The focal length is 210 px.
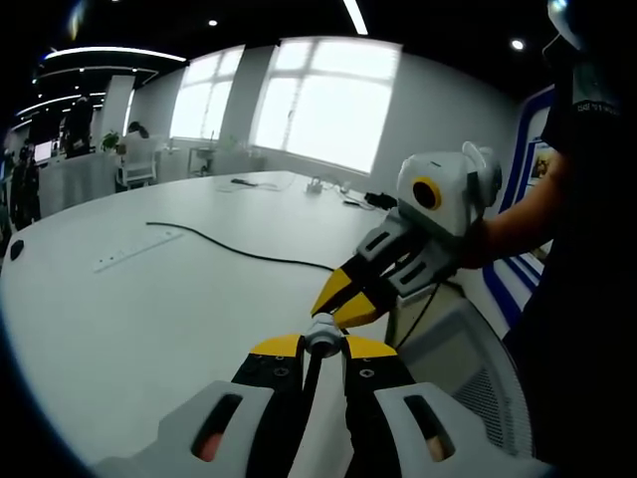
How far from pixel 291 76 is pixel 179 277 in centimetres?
304.8

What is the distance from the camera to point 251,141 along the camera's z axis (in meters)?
2.713

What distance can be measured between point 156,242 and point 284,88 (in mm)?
2884

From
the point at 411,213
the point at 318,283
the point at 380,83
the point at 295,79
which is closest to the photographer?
the point at 411,213

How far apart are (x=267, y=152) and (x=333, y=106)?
1122 millimetres

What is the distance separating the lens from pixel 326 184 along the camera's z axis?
6.178 ft

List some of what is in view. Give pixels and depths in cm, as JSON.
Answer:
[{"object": "gland", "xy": [322, 333], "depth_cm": 10.7}]

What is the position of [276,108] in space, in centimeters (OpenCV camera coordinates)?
(-64.8, -187.7, 248.5)

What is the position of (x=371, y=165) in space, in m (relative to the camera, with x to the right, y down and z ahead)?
(0.571, -0.878, 2.285)

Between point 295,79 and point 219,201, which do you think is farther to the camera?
point 295,79

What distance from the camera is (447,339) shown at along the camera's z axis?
0.819 feet

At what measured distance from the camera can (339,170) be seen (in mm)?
2426

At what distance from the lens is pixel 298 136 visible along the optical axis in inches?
98.81

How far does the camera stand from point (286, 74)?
7.435 feet

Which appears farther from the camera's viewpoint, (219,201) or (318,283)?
(219,201)

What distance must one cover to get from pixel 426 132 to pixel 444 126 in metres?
0.238

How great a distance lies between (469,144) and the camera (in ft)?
0.435

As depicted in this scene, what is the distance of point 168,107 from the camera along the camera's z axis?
3003mm
